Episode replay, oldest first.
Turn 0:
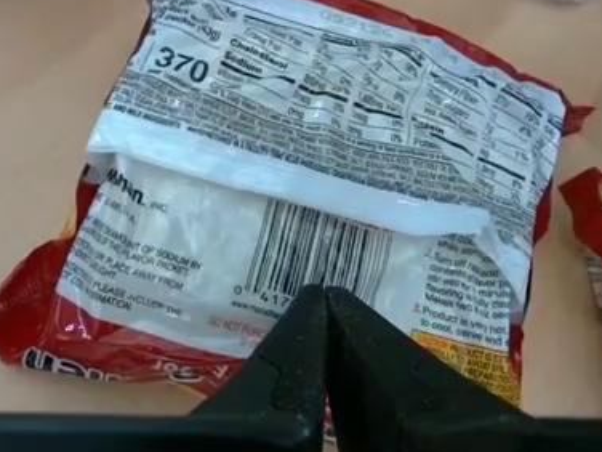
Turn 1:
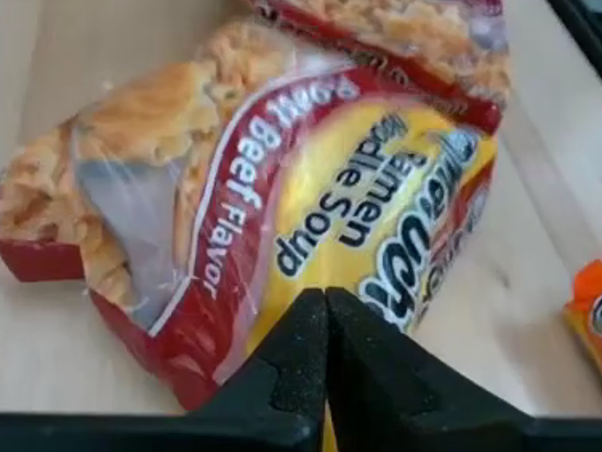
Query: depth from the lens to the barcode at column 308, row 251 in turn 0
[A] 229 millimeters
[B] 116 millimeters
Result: B
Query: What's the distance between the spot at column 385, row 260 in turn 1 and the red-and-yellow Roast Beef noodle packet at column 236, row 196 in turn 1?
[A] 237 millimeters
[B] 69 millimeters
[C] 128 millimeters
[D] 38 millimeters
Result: D
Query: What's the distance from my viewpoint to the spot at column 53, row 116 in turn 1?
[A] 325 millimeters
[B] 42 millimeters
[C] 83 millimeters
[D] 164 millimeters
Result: D
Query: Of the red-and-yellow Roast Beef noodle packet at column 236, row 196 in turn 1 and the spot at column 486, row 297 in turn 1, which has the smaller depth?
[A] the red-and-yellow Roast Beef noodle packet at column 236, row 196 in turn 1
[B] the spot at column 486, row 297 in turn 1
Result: A
